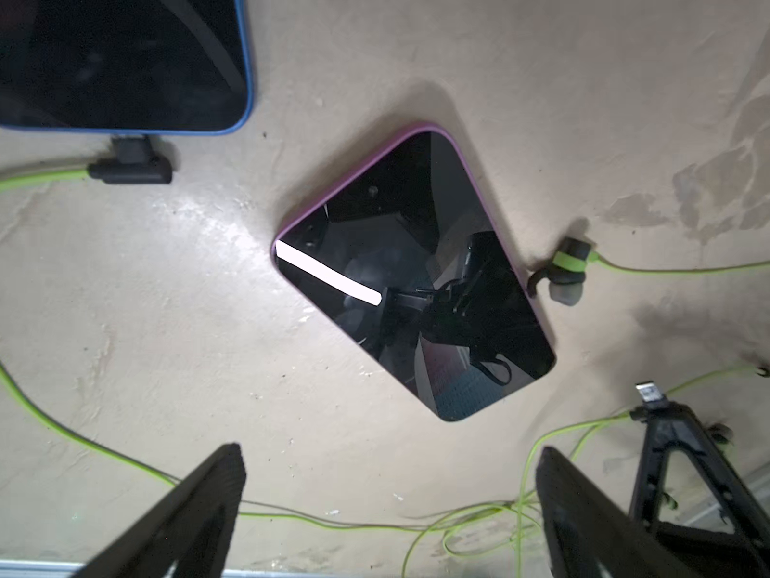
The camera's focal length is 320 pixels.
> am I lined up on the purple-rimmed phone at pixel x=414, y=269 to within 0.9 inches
no
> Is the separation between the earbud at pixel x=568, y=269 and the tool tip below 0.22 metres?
yes
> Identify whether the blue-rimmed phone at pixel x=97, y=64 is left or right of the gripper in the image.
left
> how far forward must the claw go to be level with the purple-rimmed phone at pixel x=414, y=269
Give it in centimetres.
approximately 5.3 centimetres
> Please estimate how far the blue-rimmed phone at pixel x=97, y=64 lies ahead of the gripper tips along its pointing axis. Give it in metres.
approximately 0.029 metres
